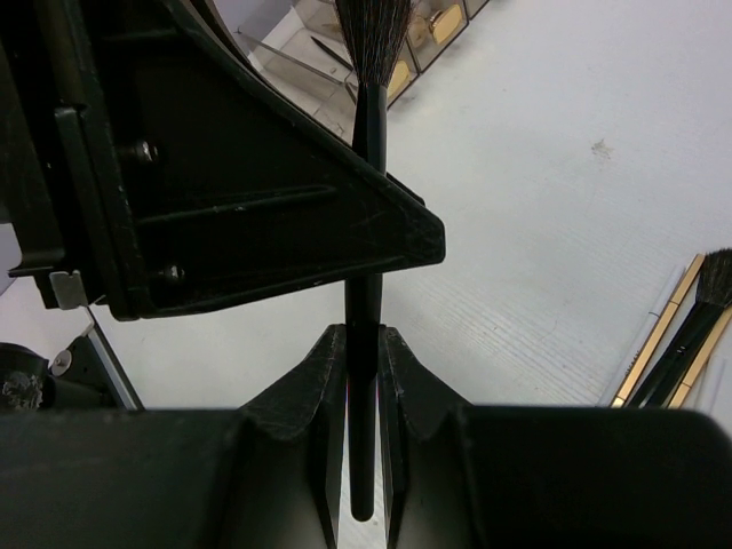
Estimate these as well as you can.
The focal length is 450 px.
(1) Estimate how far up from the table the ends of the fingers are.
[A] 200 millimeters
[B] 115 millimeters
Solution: A
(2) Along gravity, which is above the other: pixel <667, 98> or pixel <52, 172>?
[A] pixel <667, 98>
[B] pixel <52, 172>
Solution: B
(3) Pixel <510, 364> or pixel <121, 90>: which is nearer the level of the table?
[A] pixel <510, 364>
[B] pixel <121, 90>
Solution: A
